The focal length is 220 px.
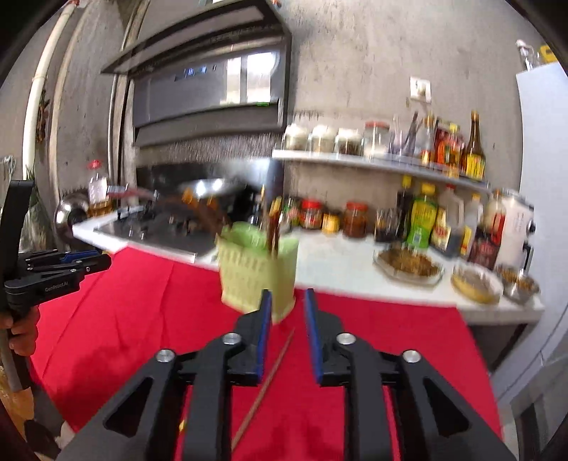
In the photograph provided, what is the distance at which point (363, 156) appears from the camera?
2.164 ft

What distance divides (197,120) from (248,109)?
0.26 metres

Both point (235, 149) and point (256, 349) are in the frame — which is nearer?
point (256, 349)

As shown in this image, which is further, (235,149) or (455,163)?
(235,149)

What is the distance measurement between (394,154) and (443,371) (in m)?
0.64

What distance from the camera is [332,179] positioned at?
80.2 cm

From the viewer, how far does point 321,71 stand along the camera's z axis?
2.115 ft

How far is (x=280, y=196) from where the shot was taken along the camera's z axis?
882 millimetres

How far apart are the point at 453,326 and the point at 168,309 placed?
1.929ft

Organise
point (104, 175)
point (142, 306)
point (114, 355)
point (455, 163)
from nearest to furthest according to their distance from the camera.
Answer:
1. point (114, 355)
2. point (142, 306)
3. point (455, 163)
4. point (104, 175)

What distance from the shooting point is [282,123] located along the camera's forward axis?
0.74m

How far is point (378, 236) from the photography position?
2.471 ft

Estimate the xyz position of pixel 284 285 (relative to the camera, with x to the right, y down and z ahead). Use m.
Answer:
(-0.003, 0.076, 0.376)

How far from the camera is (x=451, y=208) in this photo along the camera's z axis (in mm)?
626

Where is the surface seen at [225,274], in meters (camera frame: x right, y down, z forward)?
(-0.115, 0.061, 0.398)

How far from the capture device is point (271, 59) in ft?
2.02

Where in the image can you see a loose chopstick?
(266,383)

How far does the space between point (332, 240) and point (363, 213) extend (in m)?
0.15
